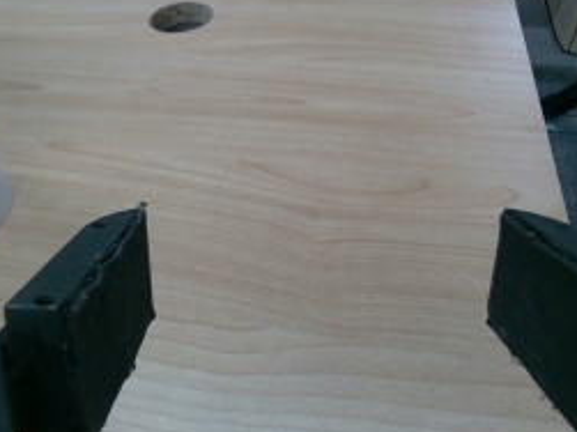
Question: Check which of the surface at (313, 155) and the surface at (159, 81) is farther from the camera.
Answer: The surface at (159, 81)

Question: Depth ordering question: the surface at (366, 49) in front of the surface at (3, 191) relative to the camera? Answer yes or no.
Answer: No

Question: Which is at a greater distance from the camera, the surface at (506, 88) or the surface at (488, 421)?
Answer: The surface at (506, 88)

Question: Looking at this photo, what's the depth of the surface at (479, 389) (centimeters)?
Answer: 18.3 centimetres

